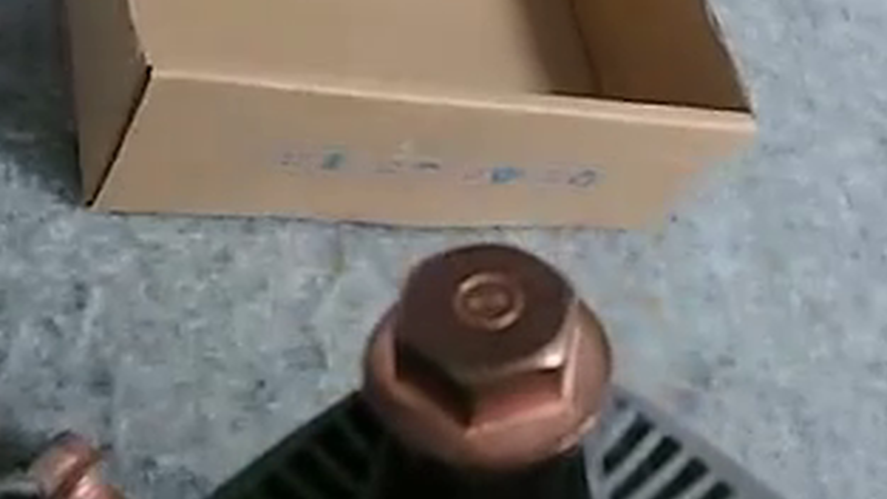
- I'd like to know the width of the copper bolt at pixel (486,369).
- To grasp the copper bolt at pixel (486,369), the gripper must open about 2.0 centimeters.
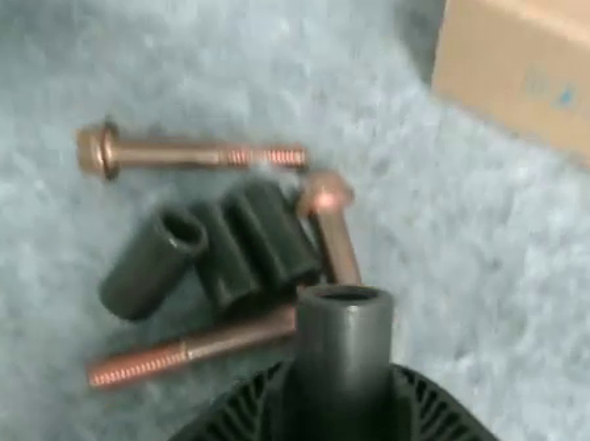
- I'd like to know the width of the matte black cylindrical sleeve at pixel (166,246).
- To grasp the matte black cylindrical sleeve at pixel (166,246), the gripper must open about 1.7 centimeters.
